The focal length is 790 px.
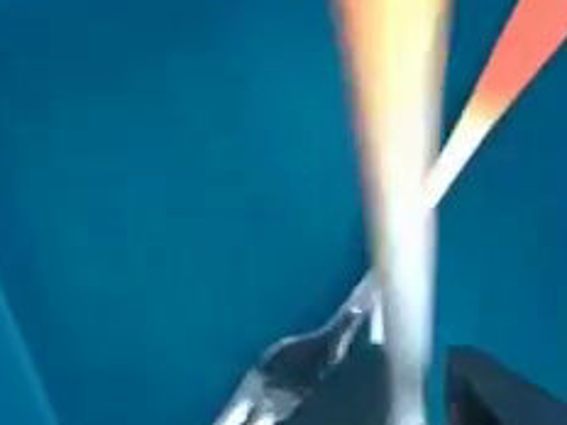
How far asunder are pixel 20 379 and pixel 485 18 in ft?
0.484

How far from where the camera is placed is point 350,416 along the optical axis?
8.0cm

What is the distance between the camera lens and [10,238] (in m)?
0.187

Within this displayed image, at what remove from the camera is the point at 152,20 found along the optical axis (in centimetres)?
20.2

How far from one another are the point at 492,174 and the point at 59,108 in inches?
4.31

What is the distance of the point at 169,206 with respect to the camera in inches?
7.63

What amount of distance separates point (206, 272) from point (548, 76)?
0.353 feet

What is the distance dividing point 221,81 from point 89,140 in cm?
3.5

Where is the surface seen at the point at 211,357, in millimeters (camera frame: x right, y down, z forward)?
(-16, 34, 187)

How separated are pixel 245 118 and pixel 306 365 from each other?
0.062 metres

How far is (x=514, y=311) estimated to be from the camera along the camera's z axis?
7.97 inches

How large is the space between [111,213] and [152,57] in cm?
4.0

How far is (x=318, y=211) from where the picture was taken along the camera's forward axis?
7.77 inches

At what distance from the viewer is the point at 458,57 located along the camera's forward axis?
8.31 inches

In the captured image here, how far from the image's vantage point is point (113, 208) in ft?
0.628

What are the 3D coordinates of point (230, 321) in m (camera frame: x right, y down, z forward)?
(-0.012, 0.026, 0.189)

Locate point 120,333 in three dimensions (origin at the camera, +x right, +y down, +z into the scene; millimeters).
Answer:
(-37, 28, 185)

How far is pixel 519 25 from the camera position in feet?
0.702
